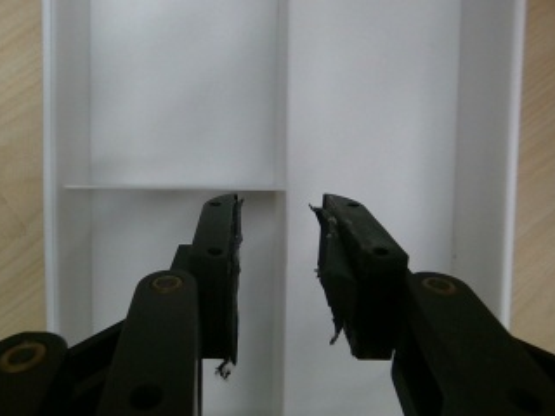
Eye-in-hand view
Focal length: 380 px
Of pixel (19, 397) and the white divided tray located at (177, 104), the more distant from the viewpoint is the white divided tray located at (177, 104).
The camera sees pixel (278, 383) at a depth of 15.7 cm.
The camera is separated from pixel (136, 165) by 14.6 cm.
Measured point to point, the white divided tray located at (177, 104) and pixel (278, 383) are 12.1 cm apart.
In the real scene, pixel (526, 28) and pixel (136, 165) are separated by 16.9 cm, point to point.
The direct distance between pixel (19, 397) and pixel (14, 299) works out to 12.2 cm.
